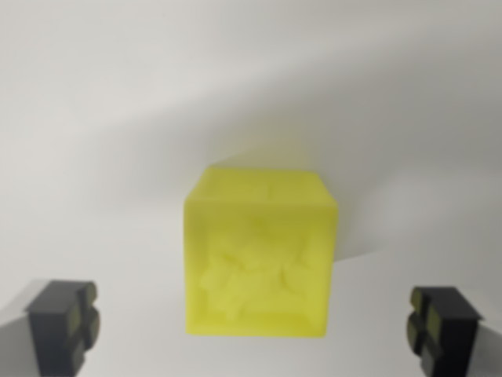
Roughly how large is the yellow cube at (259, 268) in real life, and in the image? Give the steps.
Actual size ≈ 7.3 cm
Opposite edges: (258, 335), (261, 169)
Size in pixels = √((261 - 258)² + (335 - 169)²) = 166 px
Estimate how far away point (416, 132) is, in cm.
18.4
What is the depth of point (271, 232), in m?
0.140
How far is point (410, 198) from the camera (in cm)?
19.2
